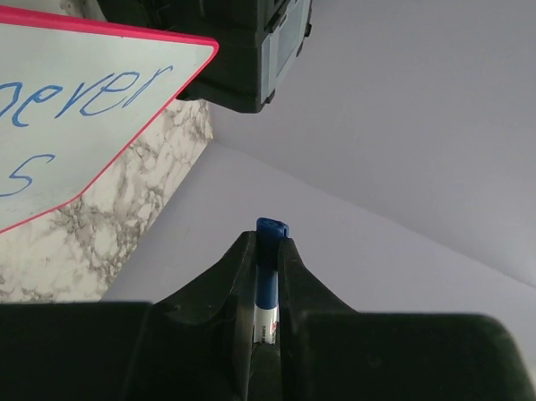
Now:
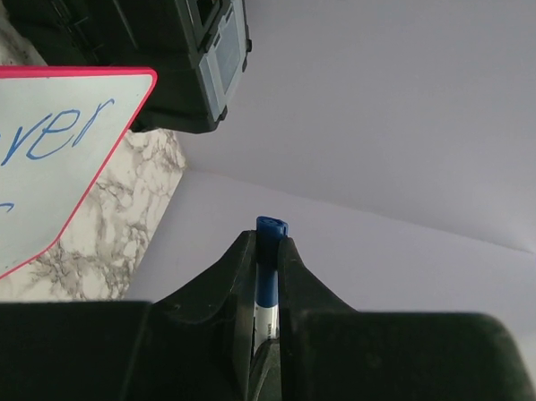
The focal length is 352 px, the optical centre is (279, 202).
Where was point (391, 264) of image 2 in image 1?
[397, 274]
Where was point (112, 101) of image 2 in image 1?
[171, 68]
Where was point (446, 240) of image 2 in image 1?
[457, 261]
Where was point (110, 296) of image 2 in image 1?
[118, 254]
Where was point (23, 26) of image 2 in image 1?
out of view
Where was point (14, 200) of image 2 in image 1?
[56, 153]
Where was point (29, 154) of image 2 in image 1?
[82, 110]
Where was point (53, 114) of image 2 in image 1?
[115, 73]
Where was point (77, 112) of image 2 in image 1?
[137, 74]
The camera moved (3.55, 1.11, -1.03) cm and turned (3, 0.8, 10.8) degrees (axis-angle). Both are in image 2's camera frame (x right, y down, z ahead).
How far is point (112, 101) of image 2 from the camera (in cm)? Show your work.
In image 1: (171, 68)
Lens distortion: small
Without the rotation = (171, 68) rotated by (-3, -0.8, -10.8) degrees = (146, 111)
Shift in x = 146 − 112 = 34 px
Pixels from centre = 146 − 279 = -133 px
Depth = (focal length × move right − pixels from centre × move ahead) / shift = (352 × 3.55 − (-133) × (-1.03)) / 34 = (1249.6 − 136.99) / 34 = 1112.61 / 34 = 32.7 cm
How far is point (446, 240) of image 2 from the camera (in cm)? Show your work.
In image 1: (457, 261)
Lens distortion: small
Without the rotation = (457, 261) rotated by (-3, -0.8, -10.8) degrees = (462, 245)
Shift in x = 462 − 446 = 16 px
Pixels from centre = 462 − 279 = 183 px
Depth = (focal length × move right − pixels from centre × move ahead) / shift = (352 × 3.55 − 183 × (-1.03)) / 16 = (1249.6 − (-188.49)) / 16 = 1438.09 / 16 = 89.9 cm
